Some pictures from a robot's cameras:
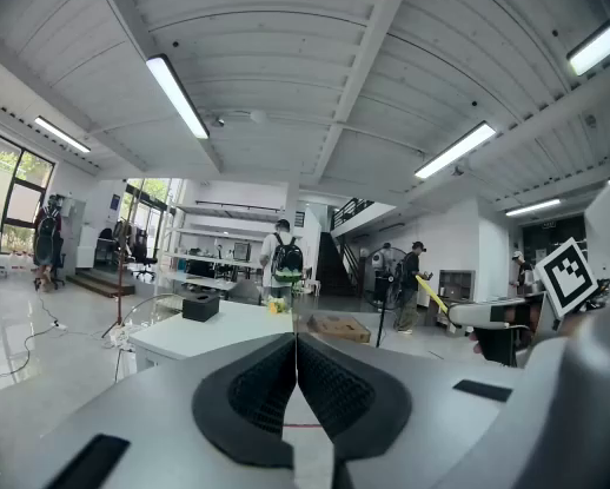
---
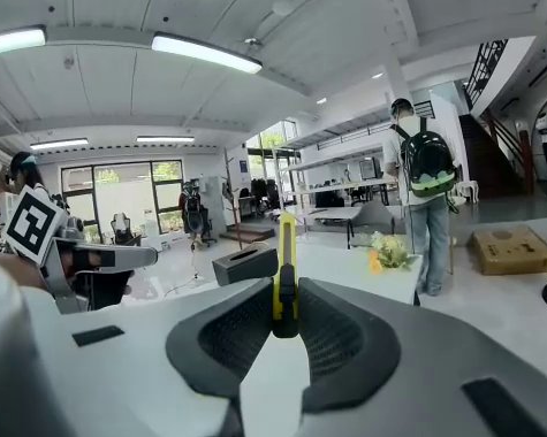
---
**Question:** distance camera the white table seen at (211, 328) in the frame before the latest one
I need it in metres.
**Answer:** 0.70 m

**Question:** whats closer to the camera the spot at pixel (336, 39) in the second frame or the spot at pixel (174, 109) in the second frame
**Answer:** the spot at pixel (336, 39) in the second frame

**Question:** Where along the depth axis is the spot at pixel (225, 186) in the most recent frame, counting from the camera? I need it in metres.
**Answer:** 2.09 m

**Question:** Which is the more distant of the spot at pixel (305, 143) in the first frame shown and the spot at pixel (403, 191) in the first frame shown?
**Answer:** the spot at pixel (403, 191) in the first frame shown

